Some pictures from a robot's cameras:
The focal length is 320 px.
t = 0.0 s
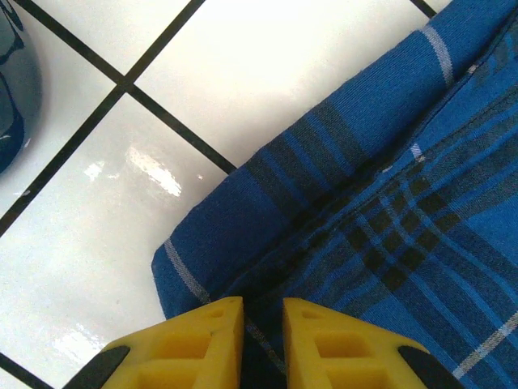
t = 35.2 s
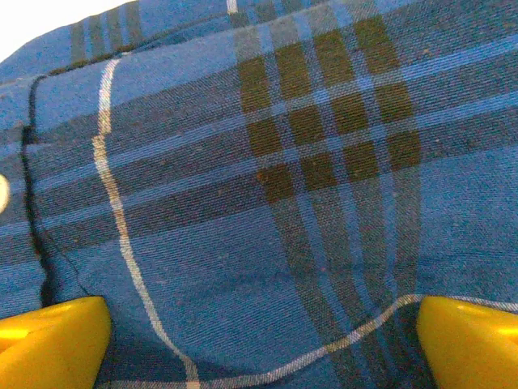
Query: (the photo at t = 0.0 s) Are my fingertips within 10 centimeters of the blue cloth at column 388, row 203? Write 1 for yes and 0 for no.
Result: 1
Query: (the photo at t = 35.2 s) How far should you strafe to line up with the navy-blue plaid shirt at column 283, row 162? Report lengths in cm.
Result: 0.6 centimeters right
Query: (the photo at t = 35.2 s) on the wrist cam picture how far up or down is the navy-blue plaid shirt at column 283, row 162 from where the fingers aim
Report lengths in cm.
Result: 4.0 centimeters up
